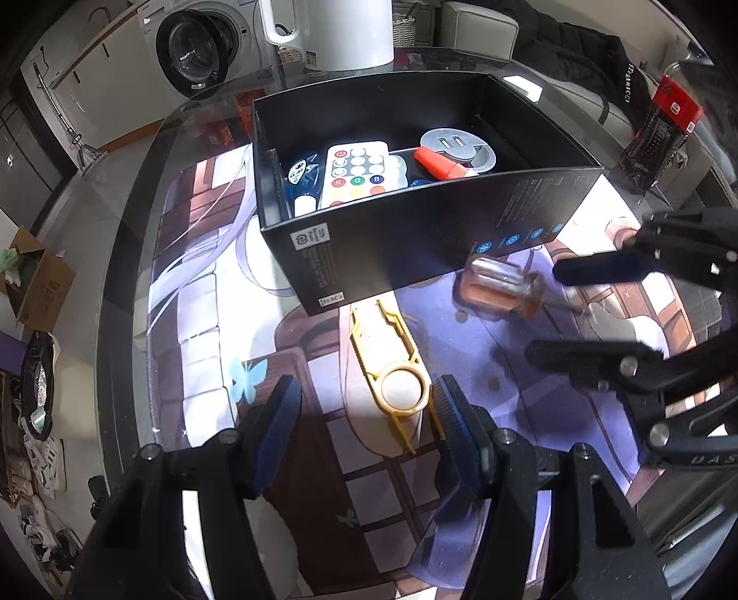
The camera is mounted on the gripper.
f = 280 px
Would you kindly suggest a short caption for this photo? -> Robot gripper above a cluttered tabletop
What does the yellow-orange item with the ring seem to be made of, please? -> It seems to be made of plastic.
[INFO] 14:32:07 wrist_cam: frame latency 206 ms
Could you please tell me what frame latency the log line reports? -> The log line reports a frame latency of 206 ms.
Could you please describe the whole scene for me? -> A table covered with a colourful illustrated mat holds an open black box with a white remote and other small items inside. In front of the box lie a yellow-orange item with a ring and a screwdriver with a see-through handle, with black gripper fingers reaching in. A washing machine, a white container with a handle and some household clutter can be seen around the table.
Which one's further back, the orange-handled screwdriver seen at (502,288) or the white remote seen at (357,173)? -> white remote
